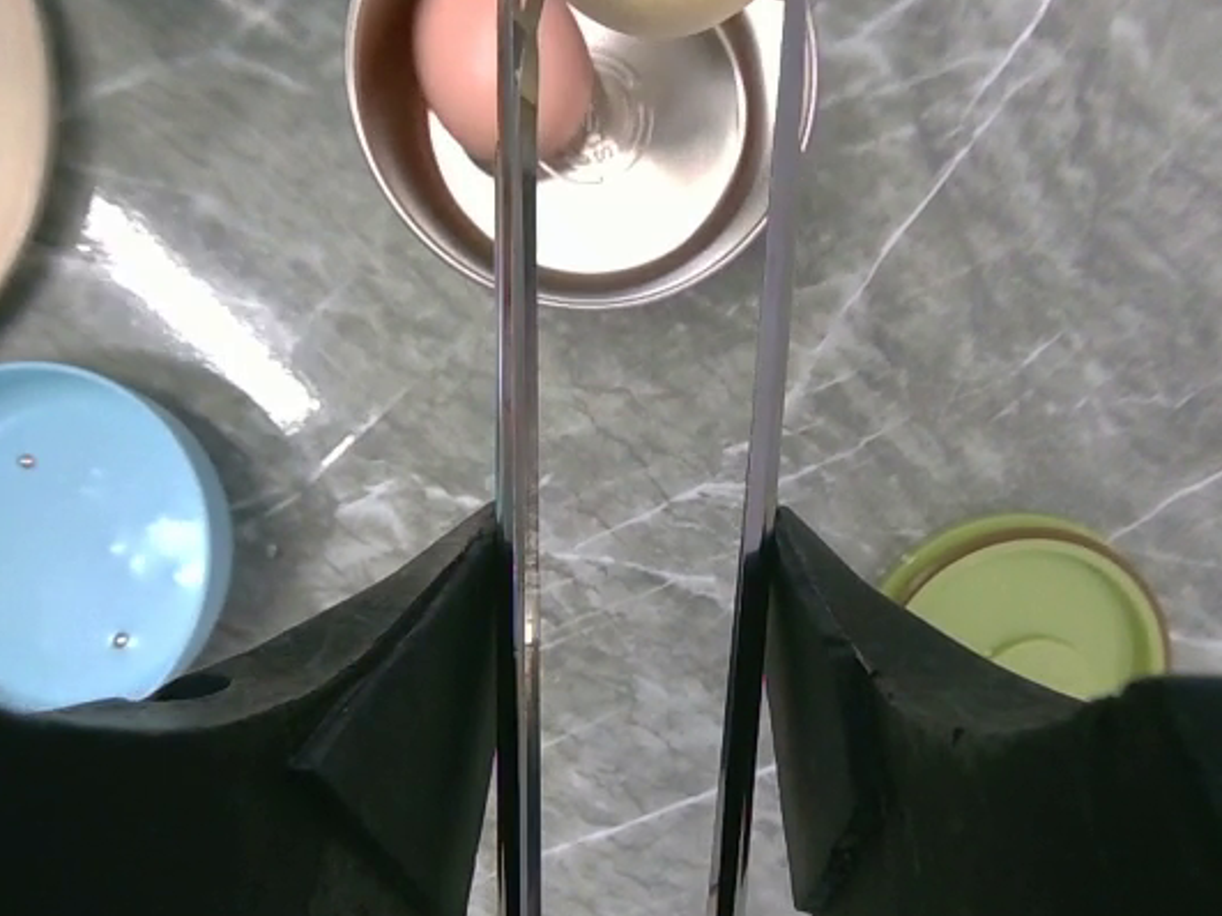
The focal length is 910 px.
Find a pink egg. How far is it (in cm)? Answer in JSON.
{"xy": [454, 42], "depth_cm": 23.0}
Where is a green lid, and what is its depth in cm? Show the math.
Location: (1027, 590)
Edges: (932, 542), (1164, 658)
Size in the image = sqrt((1164 - 932)^2 + (658 - 542)^2) = 259 px
Actual size ≈ 9.3 cm
Depth = focal length * actual size / size in the image = 910 * 9.3 / 259 = 32.7 cm
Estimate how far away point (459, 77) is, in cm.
23.2
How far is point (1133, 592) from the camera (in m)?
0.311
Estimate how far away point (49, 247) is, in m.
0.276
